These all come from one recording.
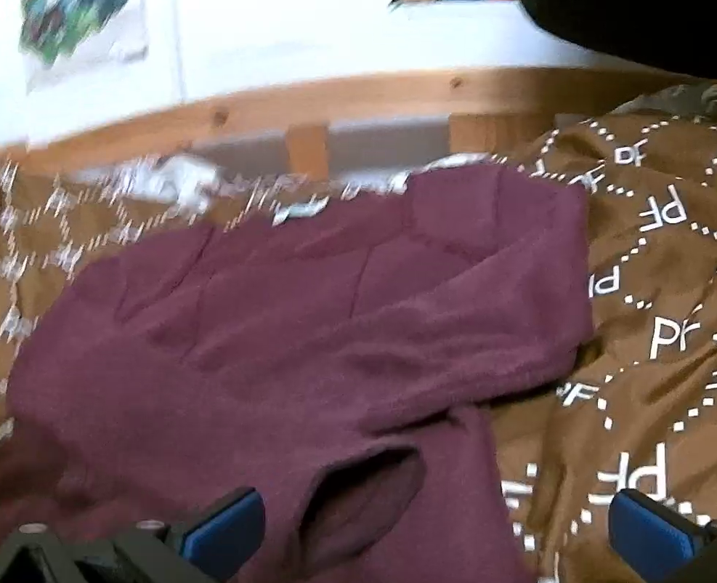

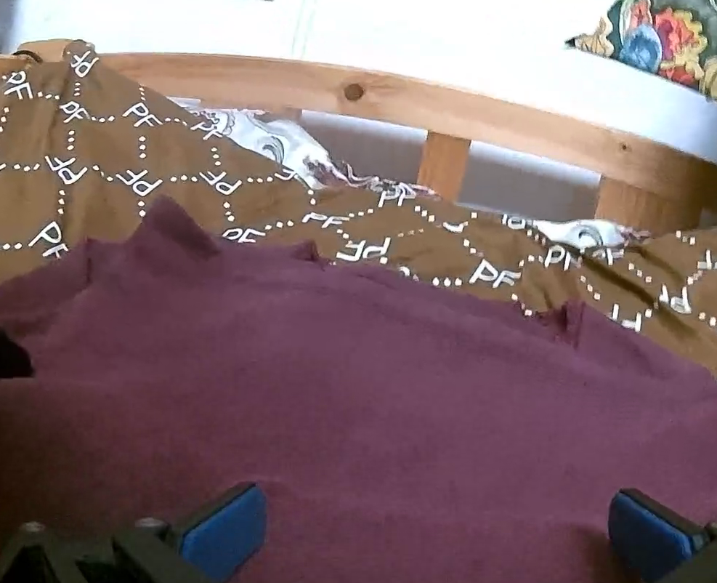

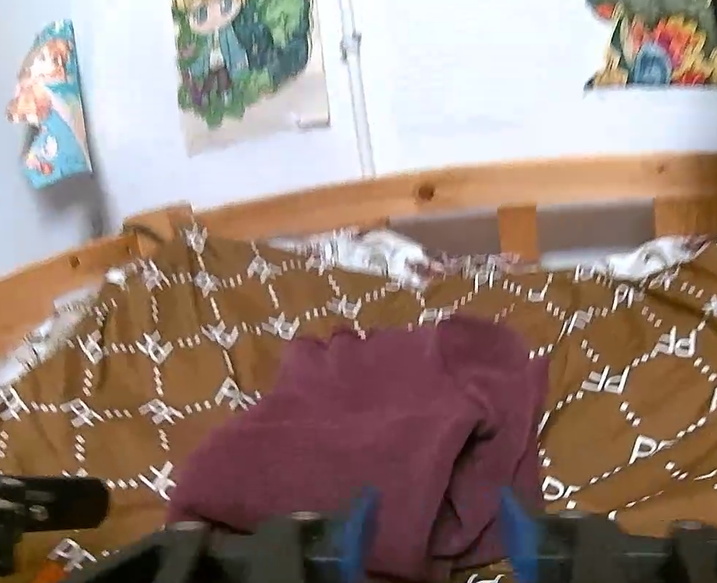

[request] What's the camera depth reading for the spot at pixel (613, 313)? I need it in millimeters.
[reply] About 431 mm
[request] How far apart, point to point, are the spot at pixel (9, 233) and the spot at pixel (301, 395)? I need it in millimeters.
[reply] About 1032 mm
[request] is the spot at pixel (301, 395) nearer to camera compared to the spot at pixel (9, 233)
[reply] Yes
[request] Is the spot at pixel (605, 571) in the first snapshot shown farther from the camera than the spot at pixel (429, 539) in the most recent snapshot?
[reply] No
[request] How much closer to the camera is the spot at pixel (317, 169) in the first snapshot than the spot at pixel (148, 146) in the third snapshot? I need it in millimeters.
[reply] 231 mm
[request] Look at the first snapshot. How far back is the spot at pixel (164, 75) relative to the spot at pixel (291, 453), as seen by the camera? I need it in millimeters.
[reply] About 424 mm
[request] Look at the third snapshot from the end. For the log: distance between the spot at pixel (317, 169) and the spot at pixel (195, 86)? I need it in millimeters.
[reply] About 238 mm
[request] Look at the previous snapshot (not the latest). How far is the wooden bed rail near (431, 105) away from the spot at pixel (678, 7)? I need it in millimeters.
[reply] About 334 mm
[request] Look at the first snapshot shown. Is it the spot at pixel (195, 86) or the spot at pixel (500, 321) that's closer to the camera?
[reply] The spot at pixel (500, 321)
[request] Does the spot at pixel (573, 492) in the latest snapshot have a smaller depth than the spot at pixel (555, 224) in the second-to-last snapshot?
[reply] Yes
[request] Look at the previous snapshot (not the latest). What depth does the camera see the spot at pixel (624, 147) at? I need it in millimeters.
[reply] About 498 mm
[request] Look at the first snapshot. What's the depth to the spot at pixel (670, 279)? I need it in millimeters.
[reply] About 265 mm
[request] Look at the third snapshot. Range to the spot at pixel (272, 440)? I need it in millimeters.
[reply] About 327 mm
